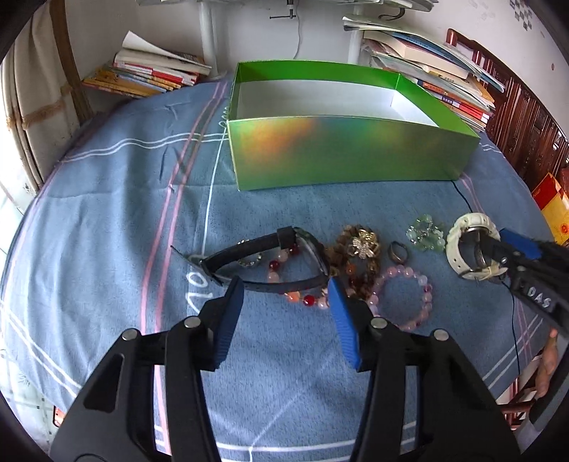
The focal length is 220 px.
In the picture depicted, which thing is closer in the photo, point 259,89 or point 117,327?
point 117,327

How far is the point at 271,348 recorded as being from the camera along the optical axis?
0.124 metres

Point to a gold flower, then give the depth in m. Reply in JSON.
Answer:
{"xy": [362, 248], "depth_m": 0.152}

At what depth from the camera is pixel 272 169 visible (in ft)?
0.588

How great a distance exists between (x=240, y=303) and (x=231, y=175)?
14.2 cm

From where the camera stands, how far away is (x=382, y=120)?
14.7cm

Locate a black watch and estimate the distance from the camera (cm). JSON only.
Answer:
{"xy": [263, 256], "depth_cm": 16.1}

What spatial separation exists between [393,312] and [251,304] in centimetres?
10.3

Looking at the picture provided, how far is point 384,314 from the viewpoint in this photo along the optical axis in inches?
5.32

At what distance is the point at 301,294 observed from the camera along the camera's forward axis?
0.145 meters

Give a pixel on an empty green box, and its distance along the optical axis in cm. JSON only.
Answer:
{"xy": [348, 156], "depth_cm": 17.7}

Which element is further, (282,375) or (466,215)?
(466,215)

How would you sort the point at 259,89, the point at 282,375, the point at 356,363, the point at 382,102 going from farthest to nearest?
the point at 382,102, the point at 259,89, the point at 282,375, the point at 356,363

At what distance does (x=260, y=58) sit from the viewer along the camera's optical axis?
452 mm

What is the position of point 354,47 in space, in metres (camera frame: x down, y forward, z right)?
(-0.423, 0.371, 0.166)

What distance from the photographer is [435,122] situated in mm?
236

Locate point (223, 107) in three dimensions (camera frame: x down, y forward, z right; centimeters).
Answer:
(-19.0, 30.5, -9.7)

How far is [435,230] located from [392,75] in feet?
0.948

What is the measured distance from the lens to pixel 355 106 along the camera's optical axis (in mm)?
317

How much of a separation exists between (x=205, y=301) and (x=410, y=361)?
13.0cm
